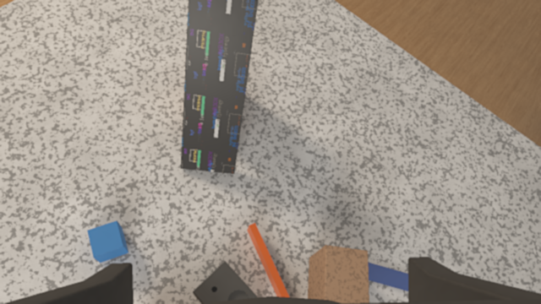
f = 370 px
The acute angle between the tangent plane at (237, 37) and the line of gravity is 32°.
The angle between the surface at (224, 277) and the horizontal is 0°.
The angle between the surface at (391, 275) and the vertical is 90°.
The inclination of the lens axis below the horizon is 61°.
